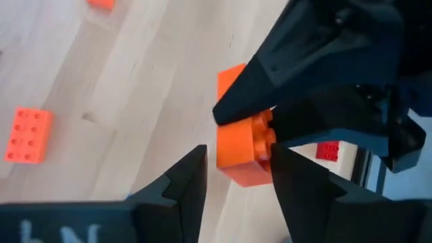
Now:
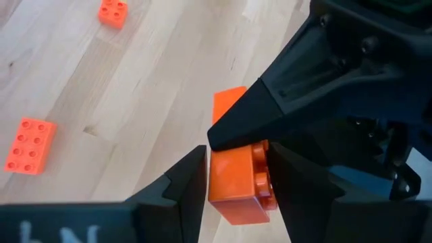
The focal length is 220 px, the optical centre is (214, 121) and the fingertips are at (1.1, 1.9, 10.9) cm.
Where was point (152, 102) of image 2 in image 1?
[149, 85]
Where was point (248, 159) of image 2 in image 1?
[249, 129]
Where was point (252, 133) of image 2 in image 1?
[251, 106]
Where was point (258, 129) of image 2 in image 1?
[256, 103]
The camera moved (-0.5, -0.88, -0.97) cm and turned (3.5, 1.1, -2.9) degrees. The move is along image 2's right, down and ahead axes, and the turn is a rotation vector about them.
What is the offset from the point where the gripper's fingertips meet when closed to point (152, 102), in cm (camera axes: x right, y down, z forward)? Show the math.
Match in image 1: (149, 85)
Lens distortion: small
With the camera's turn undone = (149, 85) rotated by (-3.5, -1.1, 2.9) degrees = (147, 95)
Parallax in y = 95 - 102 = -7 px, too small to triangulate
Depth: about 33.1 cm
Right of the camera = (x - centre x) * depth / focal length = (152 - 214) * 33.1 / 220 = -9.3 cm
Down from the camera = (y - centre y) * depth / focal length = (102 - 121) * 33.1 / 220 = -2.9 cm
From the fingertips = (right, down, depth) - fingertips = (-9.3, -2.9, 33.1) - (1.1, 1.9, 10.9) = (-10.4, -4.8, 22.2) cm
If I closed now, would that point be between the fingertips? no
